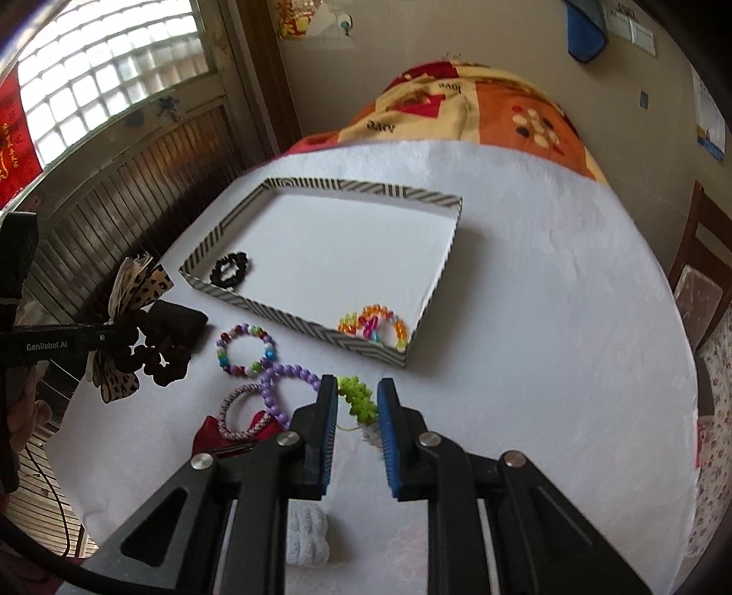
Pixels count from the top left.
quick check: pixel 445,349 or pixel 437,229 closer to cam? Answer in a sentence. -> It looks like pixel 445,349 is nearer.
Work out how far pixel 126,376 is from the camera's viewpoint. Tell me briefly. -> 7.5 inches or so.
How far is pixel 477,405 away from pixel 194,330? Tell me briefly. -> Somewhere around 12.1 inches.
